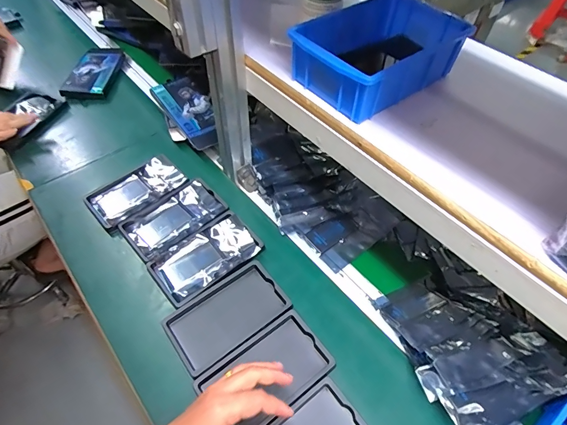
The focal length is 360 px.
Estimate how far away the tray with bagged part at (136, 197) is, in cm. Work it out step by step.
Edge pixels: (94, 215), (174, 165)
Actual size ~ 16.6 cm
Size in the image = sqrt((174 - 94)**2 + (215 - 165)**2) = 94 px
Distance = focal length * actual size / size in the image = 360 * 16.6 / 94 = 63.6 cm
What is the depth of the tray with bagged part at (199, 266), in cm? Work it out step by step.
Edge pixels: (160, 287), (247, 229)
Actual size ~ 16.1 cm
Size in the image = sqrt((247 - 160)**2 + (287 - 229)**2) = 105 px
Distance = focal length * actual size / size in the image = 360 * 16.1 / 105 = 55.2 cm
